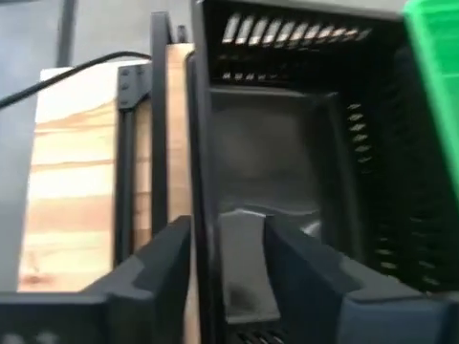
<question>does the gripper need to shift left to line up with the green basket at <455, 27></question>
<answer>No.</answer>
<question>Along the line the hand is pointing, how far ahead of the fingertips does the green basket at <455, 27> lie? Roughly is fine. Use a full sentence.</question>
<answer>The approach-axis offset between the TCP and the green basket at <455, 27> is 4 inches.</answer>
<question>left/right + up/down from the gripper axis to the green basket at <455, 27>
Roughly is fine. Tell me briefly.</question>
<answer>Move the gripper 6 inches right and 3 inches up.</answer>
